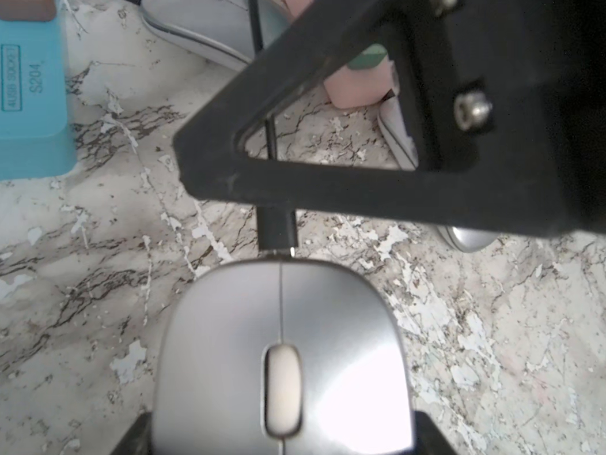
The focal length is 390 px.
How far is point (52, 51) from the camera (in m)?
0.178
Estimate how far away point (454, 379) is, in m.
0.215
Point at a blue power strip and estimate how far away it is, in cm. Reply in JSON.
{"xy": [0, 121], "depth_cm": 15.9}
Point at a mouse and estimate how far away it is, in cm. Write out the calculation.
Pixel: (284, 439)
Endpoints: (154, 403), (410, 403)
Apparent size = 410 - 154 = 256 px
Real size ≈ 5.2 cm
Depth = focal length × real size / apparent size = 390 × 5.2 / 256 = 7.9 cm
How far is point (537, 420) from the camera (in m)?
0.223
